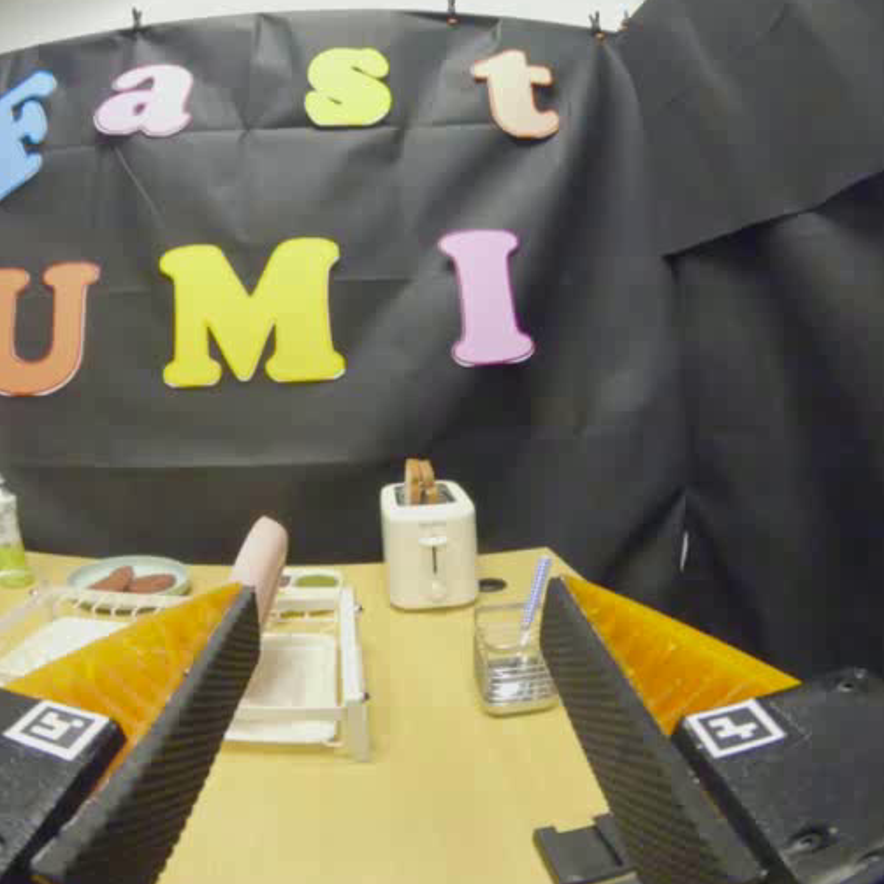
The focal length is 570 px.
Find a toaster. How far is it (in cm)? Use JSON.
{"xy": [431, 547], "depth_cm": 70.3}
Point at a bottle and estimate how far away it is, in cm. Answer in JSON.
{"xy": [4, 531], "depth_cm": 66.0}
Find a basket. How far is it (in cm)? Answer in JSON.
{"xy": [512, 663], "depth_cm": 42.8}
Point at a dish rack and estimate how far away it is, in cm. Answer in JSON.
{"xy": [303, 681], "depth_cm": 48.8}
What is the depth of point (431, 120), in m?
1.110
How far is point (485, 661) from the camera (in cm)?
43.4
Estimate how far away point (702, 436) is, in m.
1.032
